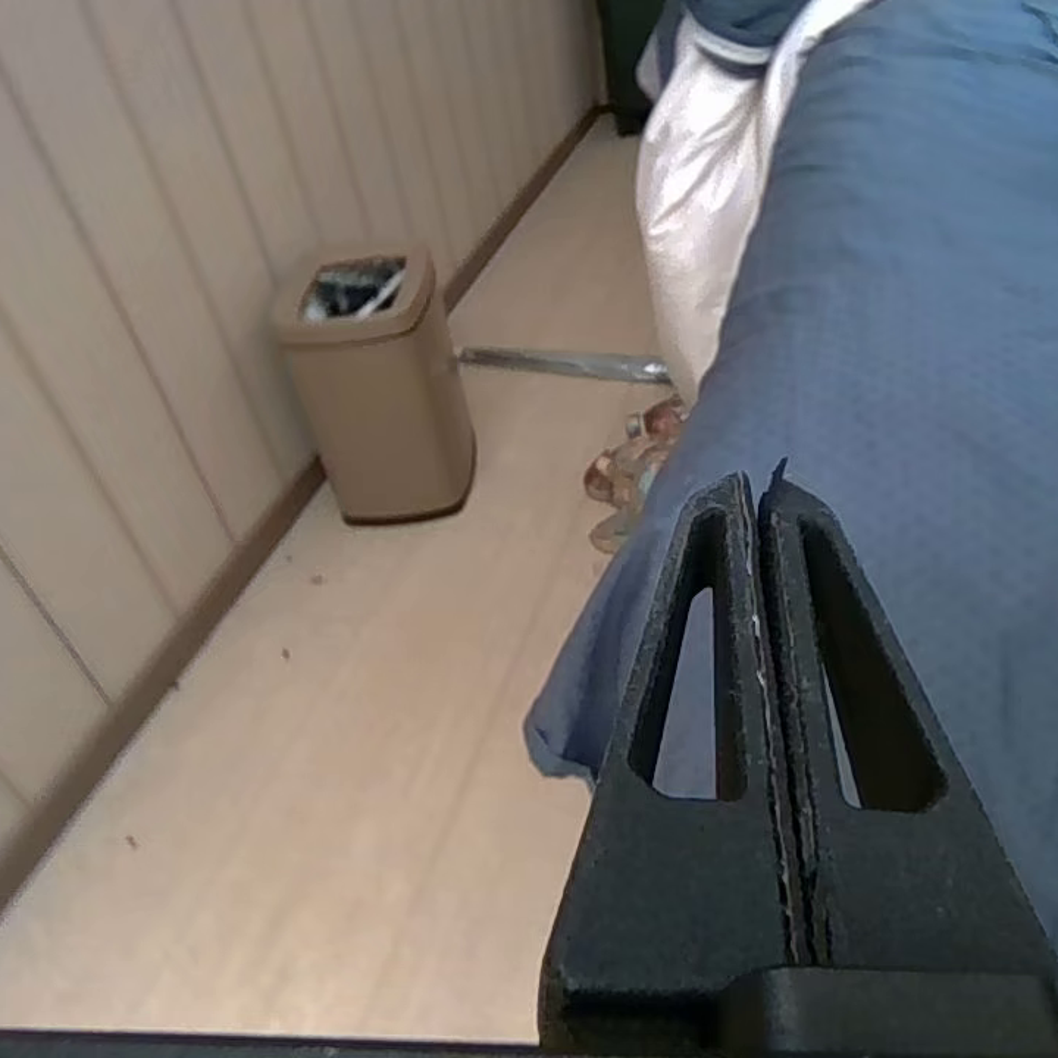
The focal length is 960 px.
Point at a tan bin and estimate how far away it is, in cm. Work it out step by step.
Pixel: (371, 365)
Edge pixels: (341, 251), (410, 519)
Apparent size = sqrt((410 - 341)^2 + (519 - 251)^2) = 277 px
Actual size: about 39.2 cm
Depth = focal length * actual size / apparent size = 960 * 39.2 / 277 = 135.9 cm
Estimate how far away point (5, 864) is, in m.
1.048
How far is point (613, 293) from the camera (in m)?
1.855
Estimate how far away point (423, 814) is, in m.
1.111
